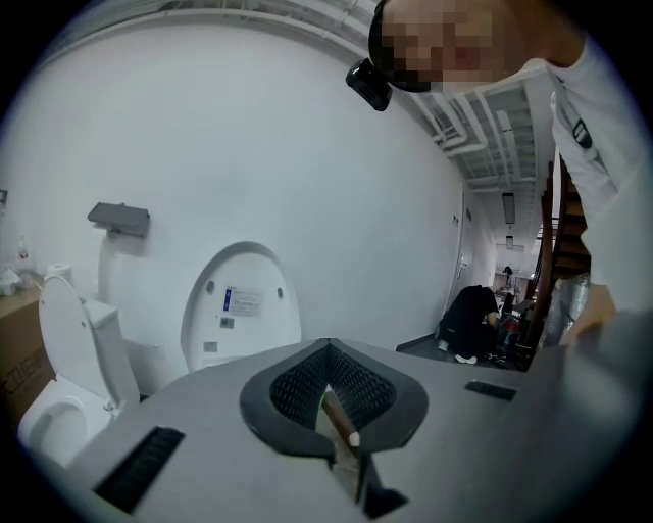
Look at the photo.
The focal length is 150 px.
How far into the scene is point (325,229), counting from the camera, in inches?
29.7 in
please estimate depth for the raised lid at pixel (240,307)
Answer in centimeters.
52.3 cm
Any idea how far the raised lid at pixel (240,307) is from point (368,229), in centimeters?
76.5 cm
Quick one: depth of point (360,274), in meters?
0.882 m
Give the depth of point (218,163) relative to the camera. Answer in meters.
0.505 m
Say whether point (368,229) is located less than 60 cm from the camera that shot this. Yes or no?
no
